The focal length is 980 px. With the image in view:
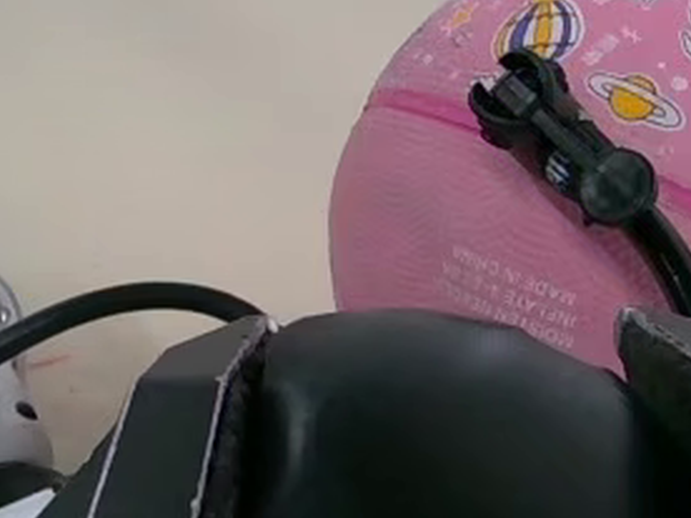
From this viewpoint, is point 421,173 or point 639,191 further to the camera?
point 421,173

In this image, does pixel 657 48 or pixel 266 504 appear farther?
pixel 657 48

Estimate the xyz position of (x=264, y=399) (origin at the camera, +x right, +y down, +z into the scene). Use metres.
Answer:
(-0.007, 0.012, 0.081)

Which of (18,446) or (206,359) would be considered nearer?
(206,359)

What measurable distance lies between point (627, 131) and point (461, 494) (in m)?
0.164

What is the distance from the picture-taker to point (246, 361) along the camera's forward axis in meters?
0.084

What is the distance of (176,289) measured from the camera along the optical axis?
0.721ft

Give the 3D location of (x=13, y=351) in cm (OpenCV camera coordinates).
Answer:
(-7.1, 2.0, 20.8)

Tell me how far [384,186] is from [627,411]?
0.178m

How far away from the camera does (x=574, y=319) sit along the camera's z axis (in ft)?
0.702

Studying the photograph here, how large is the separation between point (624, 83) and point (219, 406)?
0.174m

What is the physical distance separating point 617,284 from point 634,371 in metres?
0.120

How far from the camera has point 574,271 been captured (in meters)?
0.213

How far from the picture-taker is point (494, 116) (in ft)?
0.661

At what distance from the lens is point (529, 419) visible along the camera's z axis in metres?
0.077

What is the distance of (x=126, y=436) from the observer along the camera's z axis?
0.235 feet

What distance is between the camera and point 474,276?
0.232m
